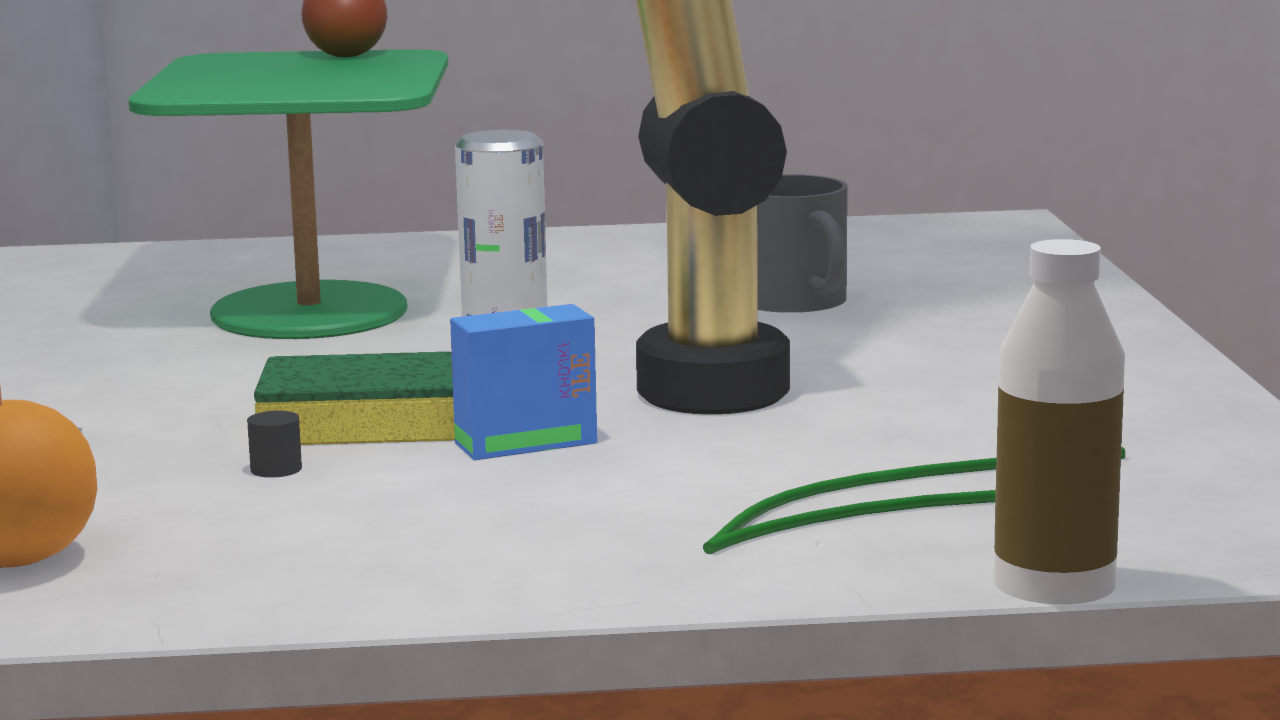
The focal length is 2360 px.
- Can you tell if the cap near (274, 444) is closer to the camera than the mug near (802, 245)?
- yes
- Can you tell if the bottle near (1059, 435) is closer to the camera than the box near (524, 381)?
- yes
- Can you tell if point (724, 203) is closer to the camera than point (1241, 102)?
- yes
- Can you tell if point (988, 387) is closer to the camera than point (71, 234)?
- yes
- Can you tell if point (336, 344) is closer to the camera than point (743, 101)?
- no
- Given 50 cm, is point (1017, 419) nearer the camera than that?
- no
